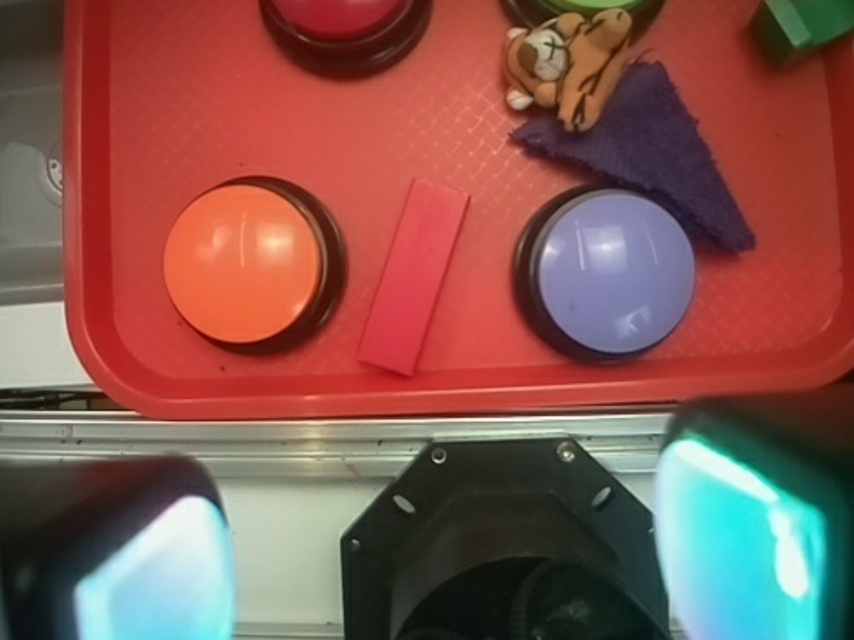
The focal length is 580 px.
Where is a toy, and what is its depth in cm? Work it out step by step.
Location: (564, 65)
Opposite edges: (505, 70), (622, 70)
Apparent span = 622 - 505 = 117 px
Physical span ≈ 5.5 cm
Depth = focal length × physical span / apparent span = 580 × 5.5 / 117 = 27.3 cm
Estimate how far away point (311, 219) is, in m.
0.270
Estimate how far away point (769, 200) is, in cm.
29.4
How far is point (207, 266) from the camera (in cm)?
26.2
